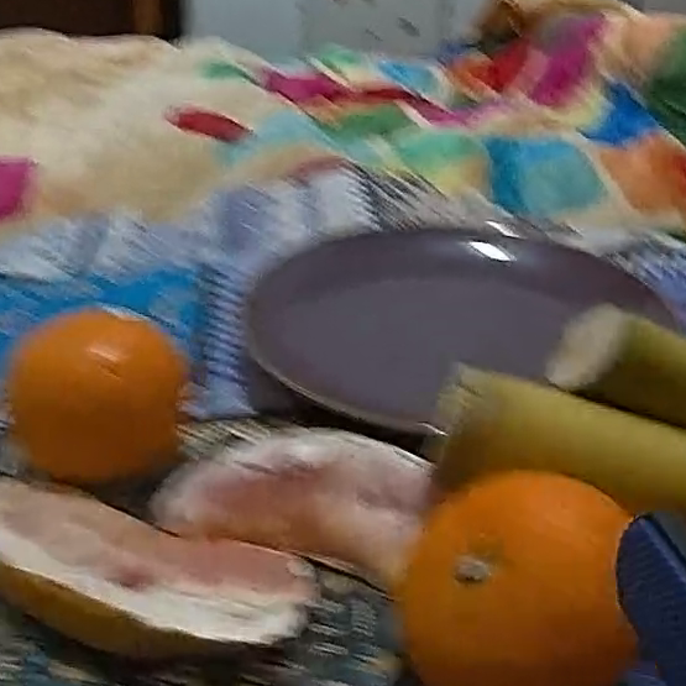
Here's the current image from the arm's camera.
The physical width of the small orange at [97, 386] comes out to 0.060 m.
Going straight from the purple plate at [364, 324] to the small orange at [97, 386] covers 0.140 m.
